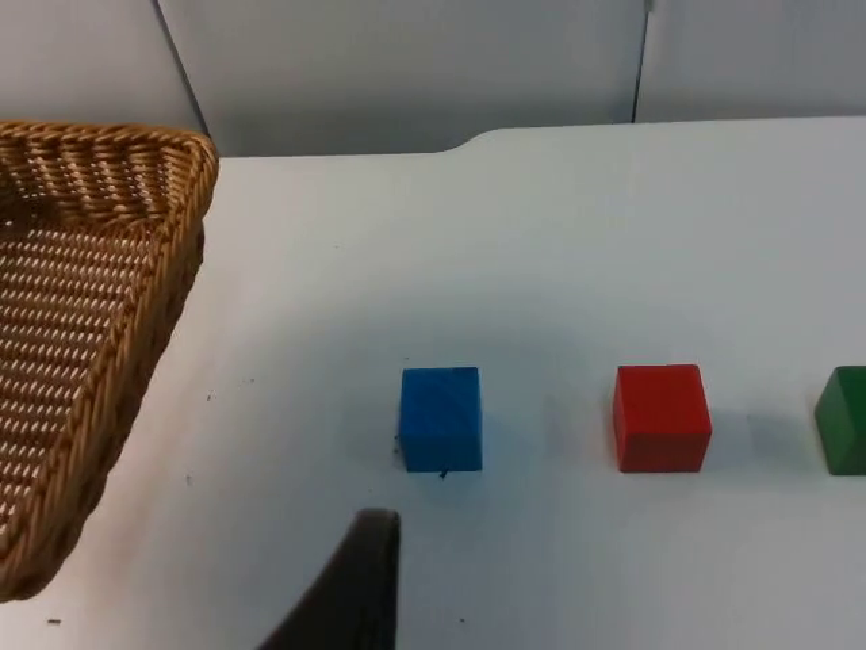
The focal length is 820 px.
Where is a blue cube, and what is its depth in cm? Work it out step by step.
Position in the image: (440, 398)
Edges: (439, 369), (439, 471)
Span in pixels = 471 - 369 = 102 px
Real span ~ 6.7 cm
Distance = focal length * real span / span in pixels = 820 * 6.7 / 102 = 53.9 cm
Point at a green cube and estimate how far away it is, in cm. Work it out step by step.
Position in the image: (840, 412)
Edges: (840, 367), (840, 474)
Span in pixels = 474 - 367 = 107 px
Real span ~ 6.5 cm
Distance = focal length * real span / span in pixels = 820 * 6.5 / 107 = 49.8 cm
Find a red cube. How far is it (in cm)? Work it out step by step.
Position in the image: (663, 427)
Edges: (662, 366), (662, 471)
Span in pixels = 471 - 366 = 105 px
Real span ~ 6.6 cm
Distance = focal length * real span / span in pixels = 820 * 6.6 / 105 = 51.5 cm
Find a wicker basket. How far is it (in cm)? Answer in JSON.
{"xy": [103, 203], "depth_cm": 57.3}
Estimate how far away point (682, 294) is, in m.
0.604
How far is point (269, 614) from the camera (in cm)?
48.5
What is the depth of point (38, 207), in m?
0.586
